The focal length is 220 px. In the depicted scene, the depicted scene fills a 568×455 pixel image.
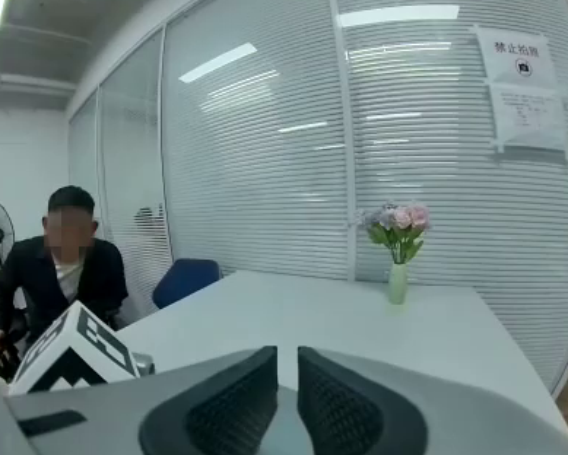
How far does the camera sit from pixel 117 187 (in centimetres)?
157.4

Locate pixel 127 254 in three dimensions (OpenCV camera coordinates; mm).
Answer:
(-1329, 215, 1630)

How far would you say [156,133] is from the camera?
1241mm

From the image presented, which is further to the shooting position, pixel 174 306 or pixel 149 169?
pixel 149 169

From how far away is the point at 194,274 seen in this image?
3.281ft

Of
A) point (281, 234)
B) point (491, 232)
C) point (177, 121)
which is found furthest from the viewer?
point (177, 121)

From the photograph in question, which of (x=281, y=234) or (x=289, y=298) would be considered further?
(x=281, y=234)

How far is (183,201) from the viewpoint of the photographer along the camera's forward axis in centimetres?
119.9

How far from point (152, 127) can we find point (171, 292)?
106.5 cm

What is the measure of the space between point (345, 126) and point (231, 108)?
55.6 cm

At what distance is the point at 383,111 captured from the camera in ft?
2.322

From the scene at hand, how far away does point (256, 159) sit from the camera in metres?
0.958

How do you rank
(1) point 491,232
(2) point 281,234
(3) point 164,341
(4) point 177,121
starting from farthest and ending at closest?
(4) point 177,121 → (2) point 281,234 → (1) point 491,232 → (3) point 164,341

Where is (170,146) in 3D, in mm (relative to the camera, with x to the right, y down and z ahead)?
(-678, -491, 1197)

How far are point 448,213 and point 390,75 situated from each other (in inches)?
21.34

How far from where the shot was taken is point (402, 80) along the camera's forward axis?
659mm

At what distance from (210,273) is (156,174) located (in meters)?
0.796

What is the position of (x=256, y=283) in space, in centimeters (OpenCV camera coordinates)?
(-11.3, 22.8, 86.7)

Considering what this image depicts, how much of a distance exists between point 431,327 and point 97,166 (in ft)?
8.601

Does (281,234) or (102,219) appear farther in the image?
(102,219)

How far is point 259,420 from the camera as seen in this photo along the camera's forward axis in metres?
0.078

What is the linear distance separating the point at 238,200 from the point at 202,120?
0.490 m

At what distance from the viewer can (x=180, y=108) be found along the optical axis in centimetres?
112.8
